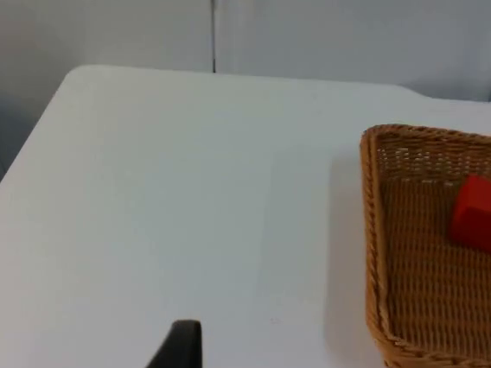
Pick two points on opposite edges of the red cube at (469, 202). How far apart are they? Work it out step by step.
True size ≈ 6.8 cm
Opposite edges: (469, 176), (469, 246)
Size in pixels = 246 - 176 = 70 px
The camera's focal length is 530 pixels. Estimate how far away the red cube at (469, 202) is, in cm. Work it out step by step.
Depth = focal length · true size / size in pixels = 530 · 6.8 / 70 = 51.5 cm
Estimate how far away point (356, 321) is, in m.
0.478
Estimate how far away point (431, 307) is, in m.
0.478
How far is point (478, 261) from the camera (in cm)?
51.9
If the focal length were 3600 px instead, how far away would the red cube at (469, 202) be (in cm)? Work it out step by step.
Depth = focal length · true size / size in pixels = 3600 · 6.8 / 70 = 349.7 cm
